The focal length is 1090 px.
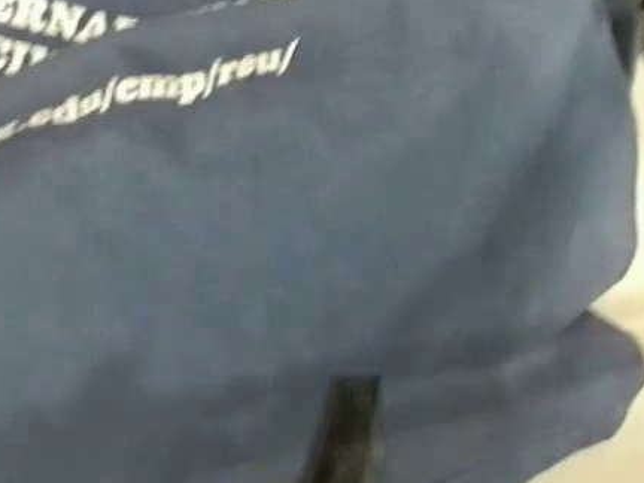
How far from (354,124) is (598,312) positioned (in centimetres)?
13.6

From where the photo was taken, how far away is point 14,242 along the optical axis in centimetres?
37.2

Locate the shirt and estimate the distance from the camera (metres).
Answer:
[176, 240], 0.388 metres

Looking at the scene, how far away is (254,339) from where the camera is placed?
1.315 feet

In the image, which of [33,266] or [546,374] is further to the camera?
[546,374]

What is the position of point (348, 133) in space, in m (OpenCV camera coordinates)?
(0.010, -0.039, 0.398)

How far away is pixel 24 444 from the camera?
0.38m

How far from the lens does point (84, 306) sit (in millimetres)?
381

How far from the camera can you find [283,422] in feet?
1.33

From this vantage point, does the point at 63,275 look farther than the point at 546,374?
No

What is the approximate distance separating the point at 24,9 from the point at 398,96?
128mm

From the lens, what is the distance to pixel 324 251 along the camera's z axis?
40.4cm

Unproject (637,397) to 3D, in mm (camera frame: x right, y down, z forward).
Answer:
(136, 68, 459)

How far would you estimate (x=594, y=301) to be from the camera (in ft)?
1.44

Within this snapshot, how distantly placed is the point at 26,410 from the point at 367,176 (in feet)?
0.47

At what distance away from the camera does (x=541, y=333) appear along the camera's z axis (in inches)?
16.91

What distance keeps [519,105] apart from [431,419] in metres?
0.12
